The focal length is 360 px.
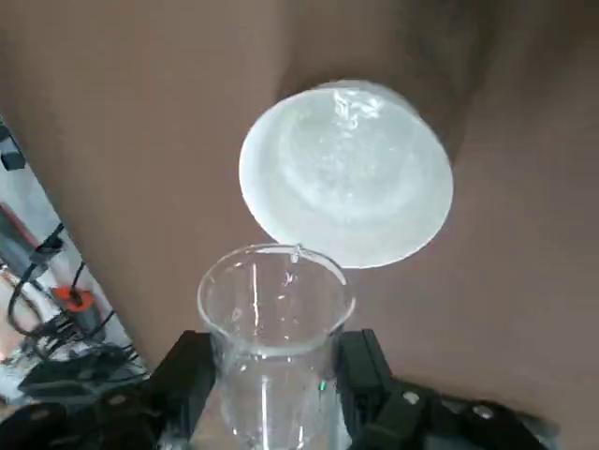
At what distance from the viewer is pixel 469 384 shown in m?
0.37

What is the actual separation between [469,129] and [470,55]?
4.0cm

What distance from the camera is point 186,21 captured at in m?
0.20

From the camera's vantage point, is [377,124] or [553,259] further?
[553,259]

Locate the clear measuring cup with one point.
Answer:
(271, 346)

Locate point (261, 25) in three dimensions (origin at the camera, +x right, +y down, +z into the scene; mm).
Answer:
(-22, -110, 195)

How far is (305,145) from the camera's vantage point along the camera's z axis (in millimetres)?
232

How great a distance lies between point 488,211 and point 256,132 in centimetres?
15.6

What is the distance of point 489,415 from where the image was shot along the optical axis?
0.297 feet

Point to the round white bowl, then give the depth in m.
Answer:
(351, 178), 0.234 m

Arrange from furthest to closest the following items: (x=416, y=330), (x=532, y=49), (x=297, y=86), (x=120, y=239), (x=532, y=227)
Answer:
(x=120, y=239) → (x=416, y=330) → (x=532, y=227) → (x=297, y=86) → (x=532, y=49)

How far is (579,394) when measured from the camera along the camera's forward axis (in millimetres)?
335

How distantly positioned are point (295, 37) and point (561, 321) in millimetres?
285

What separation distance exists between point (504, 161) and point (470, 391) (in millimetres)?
276

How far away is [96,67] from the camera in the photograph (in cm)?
23.7

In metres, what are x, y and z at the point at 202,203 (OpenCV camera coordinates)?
(-0.082, -0.020, 0.296)

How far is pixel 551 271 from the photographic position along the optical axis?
253 mm

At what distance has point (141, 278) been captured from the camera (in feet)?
1.30

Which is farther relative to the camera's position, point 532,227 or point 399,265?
point 399,265
